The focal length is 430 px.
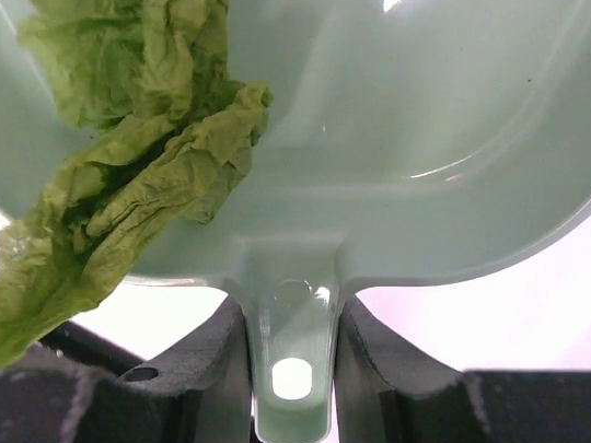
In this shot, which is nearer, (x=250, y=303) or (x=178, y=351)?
(x=178, y=351)

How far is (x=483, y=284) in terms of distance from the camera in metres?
0.321

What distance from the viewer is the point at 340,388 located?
107mm

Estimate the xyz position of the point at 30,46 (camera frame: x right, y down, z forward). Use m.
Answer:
(-0.062, -0.041, 0.101)

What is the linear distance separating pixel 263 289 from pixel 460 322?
0.269 meters

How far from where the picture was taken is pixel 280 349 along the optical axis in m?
0.115

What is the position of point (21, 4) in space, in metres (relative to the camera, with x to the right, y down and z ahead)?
(-0.063, -0.049, 0.098)

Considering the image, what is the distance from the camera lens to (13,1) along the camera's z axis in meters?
0.098

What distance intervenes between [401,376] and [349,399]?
0.026 meters

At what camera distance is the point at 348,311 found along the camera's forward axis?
10.9 cm

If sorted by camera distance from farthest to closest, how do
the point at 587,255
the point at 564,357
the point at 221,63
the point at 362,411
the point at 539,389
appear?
1. the point at 564,357
2. the point at 587,255
3. the point at 221,63
4. the point at 362,411
5. the point at 539,389

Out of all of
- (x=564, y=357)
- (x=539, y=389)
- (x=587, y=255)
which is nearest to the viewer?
(x=539, y=389)

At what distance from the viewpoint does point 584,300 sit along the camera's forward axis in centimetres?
31.8

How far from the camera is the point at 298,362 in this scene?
0.380 ft

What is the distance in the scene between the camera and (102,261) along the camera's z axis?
92mm

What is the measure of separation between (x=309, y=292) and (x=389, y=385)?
0.055 meters

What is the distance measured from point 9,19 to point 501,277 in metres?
0.321

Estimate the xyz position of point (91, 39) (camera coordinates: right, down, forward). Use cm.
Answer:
(-4.8, -4.3, 10.1)

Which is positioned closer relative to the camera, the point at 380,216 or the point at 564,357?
the point at 380,216

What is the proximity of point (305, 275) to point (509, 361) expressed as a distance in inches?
12.09

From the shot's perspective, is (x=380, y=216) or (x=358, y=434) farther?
(x=380, y=216)

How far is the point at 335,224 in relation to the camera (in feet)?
0.403
